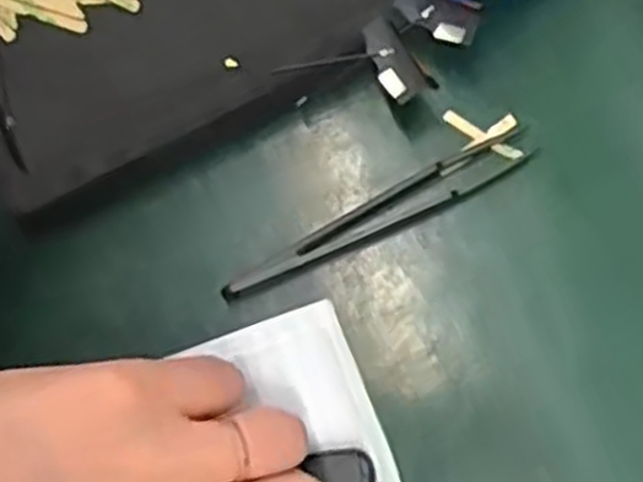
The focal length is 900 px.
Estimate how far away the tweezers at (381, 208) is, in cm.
29.5
